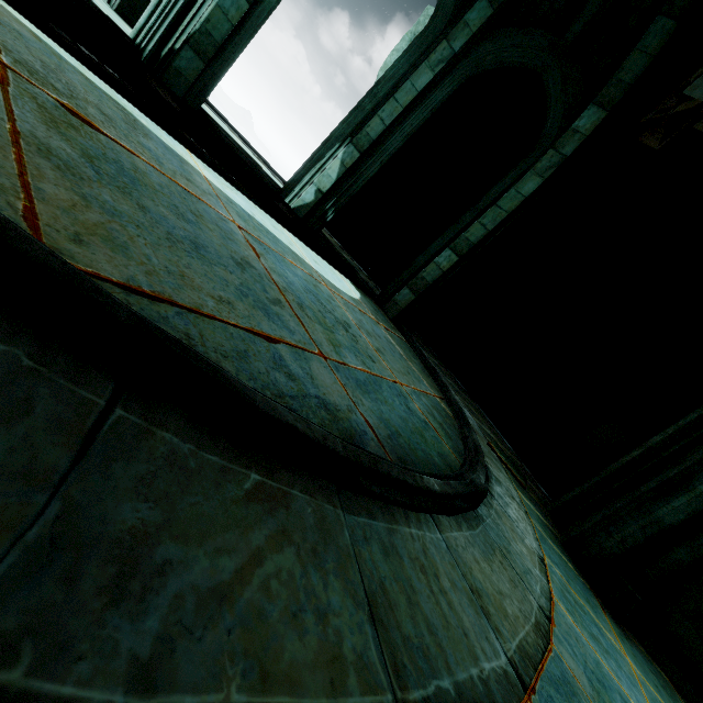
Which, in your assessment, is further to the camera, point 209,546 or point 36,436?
point 209,546

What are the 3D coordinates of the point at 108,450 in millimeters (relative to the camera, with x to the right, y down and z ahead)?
(-505, 206, 730)

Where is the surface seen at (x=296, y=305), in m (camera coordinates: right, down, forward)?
(-0.44, -0.37, 2.82)

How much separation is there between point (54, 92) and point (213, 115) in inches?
320

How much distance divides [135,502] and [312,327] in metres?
2.10

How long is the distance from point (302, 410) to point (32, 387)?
107 cm

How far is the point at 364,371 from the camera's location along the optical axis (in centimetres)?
303

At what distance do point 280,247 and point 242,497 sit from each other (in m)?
3.48

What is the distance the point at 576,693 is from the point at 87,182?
328 cm

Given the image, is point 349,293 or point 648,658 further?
point 349,293

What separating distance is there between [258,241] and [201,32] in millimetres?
5240

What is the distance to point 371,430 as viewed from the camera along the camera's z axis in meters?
2.19

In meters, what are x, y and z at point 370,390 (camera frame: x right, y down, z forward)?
(0.15, 0.31, 2.78)

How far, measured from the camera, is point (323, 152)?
7973 mm

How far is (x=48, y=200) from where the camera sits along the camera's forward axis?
1279 mm

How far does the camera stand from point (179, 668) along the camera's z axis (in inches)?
22.5

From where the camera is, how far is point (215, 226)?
2.63m

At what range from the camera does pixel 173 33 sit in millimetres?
5996

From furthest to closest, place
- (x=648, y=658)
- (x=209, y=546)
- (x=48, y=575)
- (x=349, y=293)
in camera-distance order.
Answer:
1. (x=349, y=293)
2. (x=648, y=658)
3. (x=209, y=546)
4. (x=48, y=575)

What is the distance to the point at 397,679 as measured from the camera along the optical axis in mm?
898

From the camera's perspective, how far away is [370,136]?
7723mm

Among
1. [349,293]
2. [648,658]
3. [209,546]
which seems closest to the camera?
[209,546]
